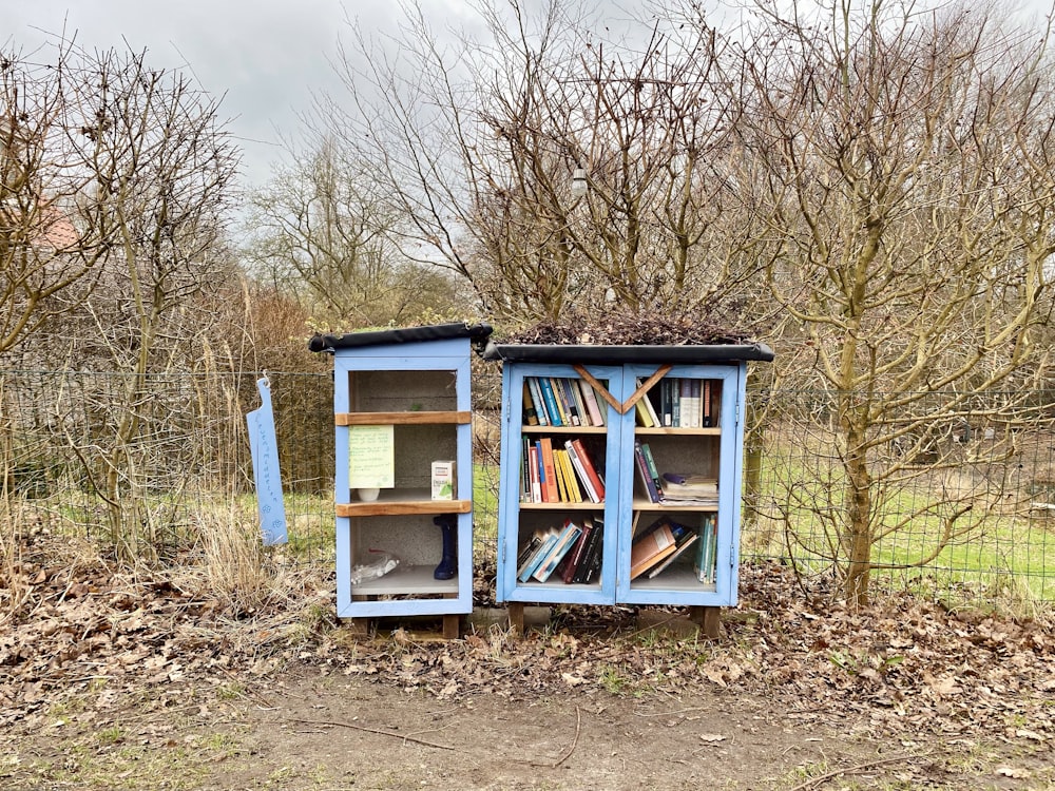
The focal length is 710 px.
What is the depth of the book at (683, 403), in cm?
391.8
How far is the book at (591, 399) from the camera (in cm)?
393.9
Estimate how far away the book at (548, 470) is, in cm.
398.0
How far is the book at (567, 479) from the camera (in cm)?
398.0
